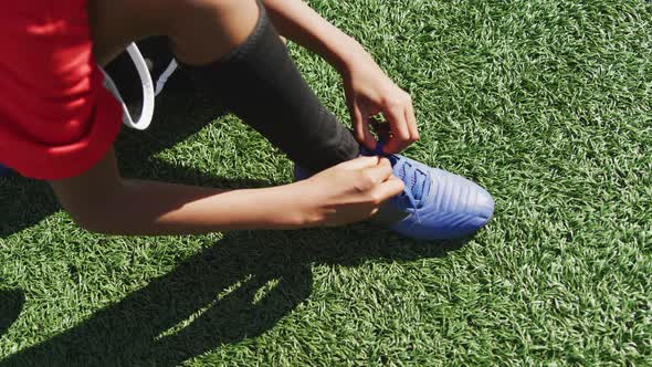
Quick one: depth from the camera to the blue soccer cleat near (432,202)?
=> ~149.3 centimetres
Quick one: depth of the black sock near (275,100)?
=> ~122.9 centimetres
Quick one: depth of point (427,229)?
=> ~150.4 centimetres
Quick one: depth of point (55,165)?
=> ~106.2 centimetres
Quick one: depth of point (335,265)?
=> ~154.5 centimetres
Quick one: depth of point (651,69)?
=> ~155.6 centimetres
